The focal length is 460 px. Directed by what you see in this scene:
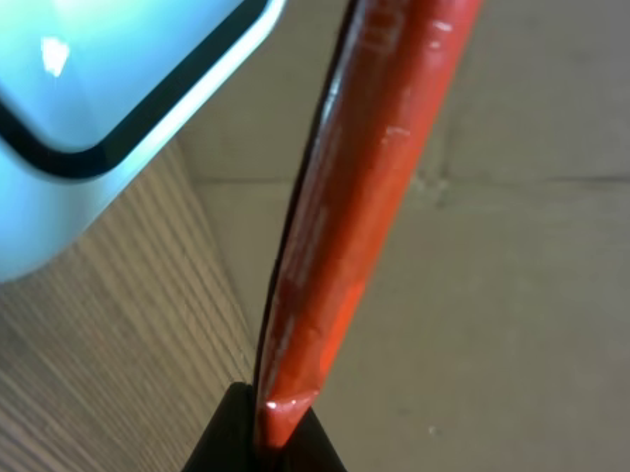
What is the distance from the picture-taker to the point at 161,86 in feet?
0.30

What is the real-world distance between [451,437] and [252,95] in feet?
0.79

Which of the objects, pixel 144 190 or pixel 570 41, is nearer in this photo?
pixel 570 41

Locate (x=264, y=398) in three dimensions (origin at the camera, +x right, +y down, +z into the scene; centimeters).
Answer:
(-0.9, 2.8, 7.9)

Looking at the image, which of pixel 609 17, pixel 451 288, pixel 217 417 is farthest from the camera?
pixel 451 288

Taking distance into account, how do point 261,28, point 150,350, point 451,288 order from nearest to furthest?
1. point 261,28
2. point 150,350
3. point 451,288

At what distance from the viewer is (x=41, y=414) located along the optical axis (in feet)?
0.48

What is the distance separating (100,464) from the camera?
0.17m

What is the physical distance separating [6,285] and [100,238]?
0.04 m

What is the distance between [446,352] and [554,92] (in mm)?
144

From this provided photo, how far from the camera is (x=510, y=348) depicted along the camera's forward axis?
0.23 metres

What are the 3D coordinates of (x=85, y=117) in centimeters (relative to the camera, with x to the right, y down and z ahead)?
(-4.2, -2.2, 8.0)

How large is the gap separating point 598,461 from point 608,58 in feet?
0.72

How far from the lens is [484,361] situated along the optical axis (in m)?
0.25

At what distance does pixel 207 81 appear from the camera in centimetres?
10.0

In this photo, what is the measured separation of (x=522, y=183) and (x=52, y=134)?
0.17 metres

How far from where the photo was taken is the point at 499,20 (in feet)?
0.51

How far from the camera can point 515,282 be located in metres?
0.21

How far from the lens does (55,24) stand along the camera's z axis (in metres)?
0.07

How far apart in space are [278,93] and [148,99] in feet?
0.37

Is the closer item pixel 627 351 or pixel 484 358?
pixel 627 351

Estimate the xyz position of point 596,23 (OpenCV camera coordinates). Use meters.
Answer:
(0.085, -0.064, 0.146)

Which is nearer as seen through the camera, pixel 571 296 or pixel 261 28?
pixel 261 28
